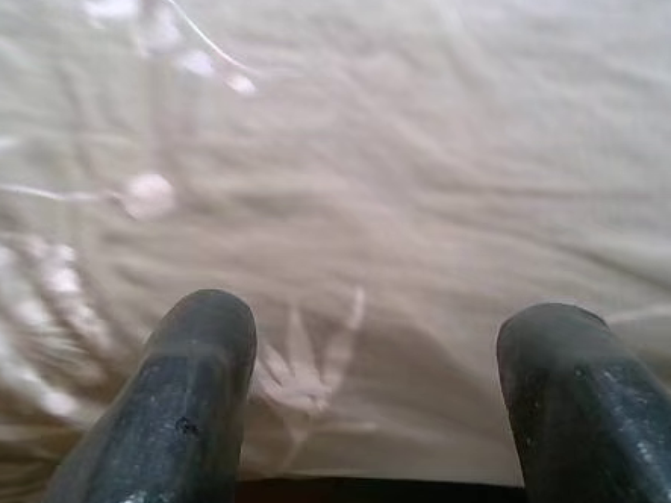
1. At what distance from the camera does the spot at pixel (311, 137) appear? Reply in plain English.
That's 26.5 cm.
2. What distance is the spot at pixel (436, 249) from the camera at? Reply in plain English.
Its depth is about 25.1 cm.
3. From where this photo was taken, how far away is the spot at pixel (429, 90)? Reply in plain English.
Depth: 27.1 cm.
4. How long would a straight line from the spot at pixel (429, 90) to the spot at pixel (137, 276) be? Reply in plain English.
Roughly 14.7 cm in a straight line.
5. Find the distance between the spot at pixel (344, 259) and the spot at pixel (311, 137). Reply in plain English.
Best guess: 5.6 cm.
